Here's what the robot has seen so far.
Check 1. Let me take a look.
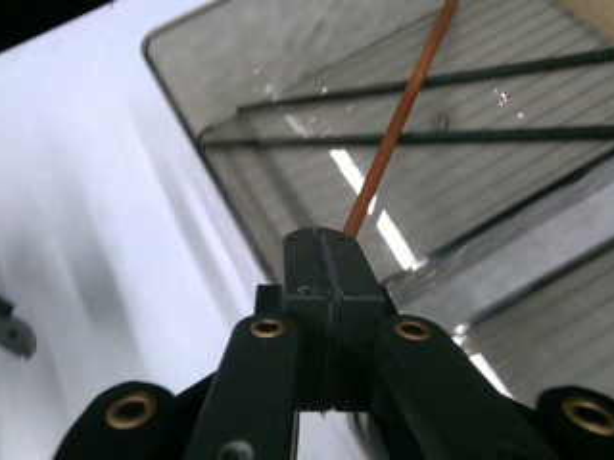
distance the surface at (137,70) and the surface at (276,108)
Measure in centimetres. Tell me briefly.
Just about 11.0 cm.

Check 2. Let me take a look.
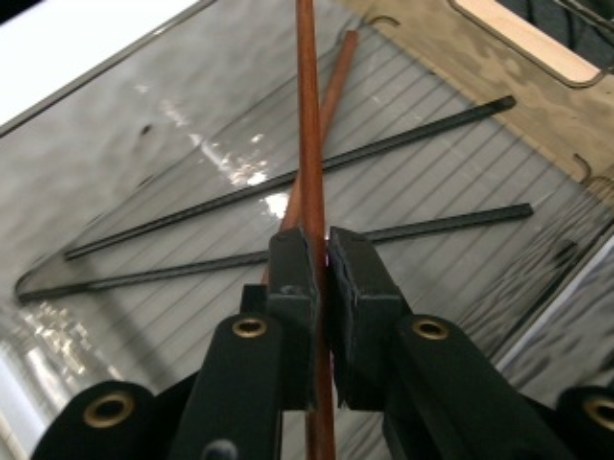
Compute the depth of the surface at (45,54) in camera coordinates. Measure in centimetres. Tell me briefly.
Approximately 23.6 cm.

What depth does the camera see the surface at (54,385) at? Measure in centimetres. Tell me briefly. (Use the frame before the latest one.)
It's roughly 20.4 cm from the lens.

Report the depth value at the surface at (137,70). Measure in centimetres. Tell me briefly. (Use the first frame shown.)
That's 28.3 cm.

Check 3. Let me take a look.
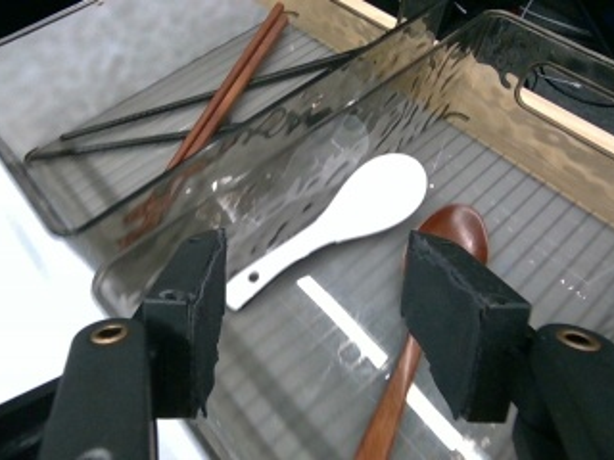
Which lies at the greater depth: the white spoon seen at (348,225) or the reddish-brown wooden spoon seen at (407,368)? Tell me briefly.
I'd go with the white spoon.

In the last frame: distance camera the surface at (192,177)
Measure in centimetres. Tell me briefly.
It's 18.7 cm away.

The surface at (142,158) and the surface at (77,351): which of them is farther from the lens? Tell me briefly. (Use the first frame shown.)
I think the surface at (142,158).

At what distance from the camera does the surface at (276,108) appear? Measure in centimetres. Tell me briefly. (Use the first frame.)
Roughly 25.8 cm.

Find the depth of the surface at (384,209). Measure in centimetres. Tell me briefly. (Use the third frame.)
The camera is 24.1 cm from the surface at (384,209).

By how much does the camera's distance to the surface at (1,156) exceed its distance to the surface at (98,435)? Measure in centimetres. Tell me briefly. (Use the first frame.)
Close to 21.2 cm.

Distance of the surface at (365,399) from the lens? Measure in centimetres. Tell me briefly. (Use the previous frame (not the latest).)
Approximately 7.4 cm.

